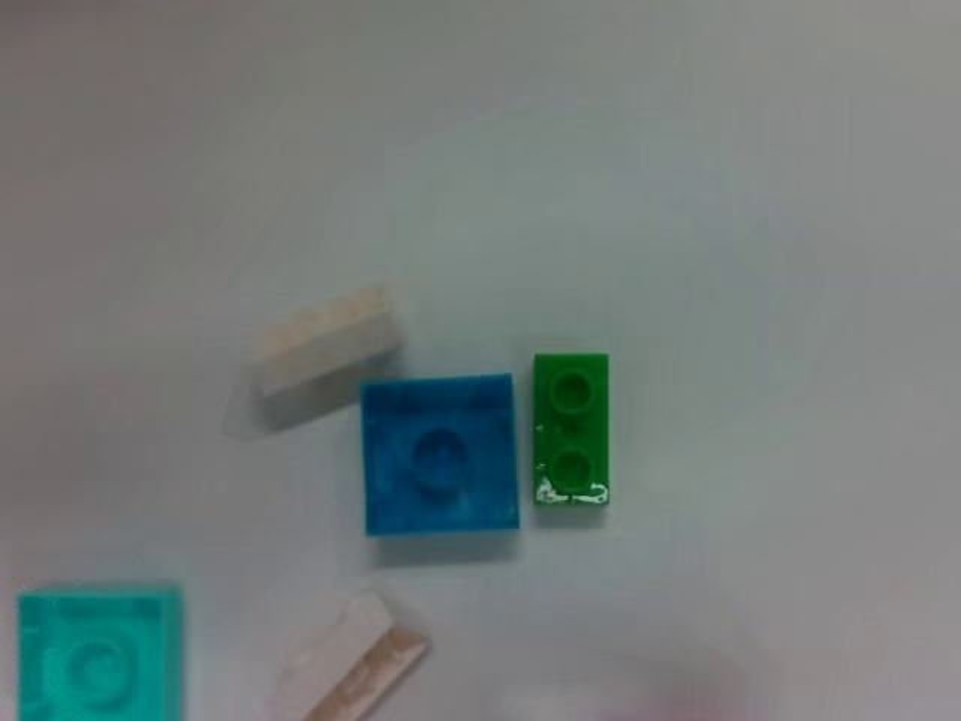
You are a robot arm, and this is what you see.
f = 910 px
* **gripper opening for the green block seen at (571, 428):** 1.5 centimeters
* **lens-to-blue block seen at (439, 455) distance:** 19.0 centimeters
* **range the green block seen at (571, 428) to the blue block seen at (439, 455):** 2.8 centimeters
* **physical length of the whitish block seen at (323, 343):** 3.0 centimeters
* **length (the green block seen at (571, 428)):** 3.1 centimeters
